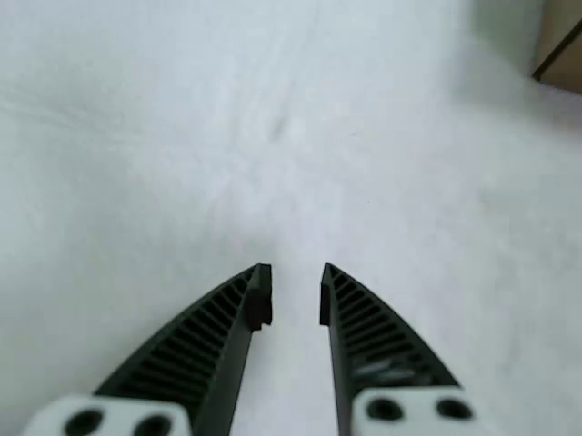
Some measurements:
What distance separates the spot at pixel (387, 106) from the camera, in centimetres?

18 cm

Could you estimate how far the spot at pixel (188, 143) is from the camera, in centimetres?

18 cm

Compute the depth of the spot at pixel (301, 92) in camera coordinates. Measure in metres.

0.18 m

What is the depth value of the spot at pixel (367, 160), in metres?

0.17 m

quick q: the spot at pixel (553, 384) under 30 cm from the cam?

yes

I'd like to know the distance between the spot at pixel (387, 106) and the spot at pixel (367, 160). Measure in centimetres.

3 cm

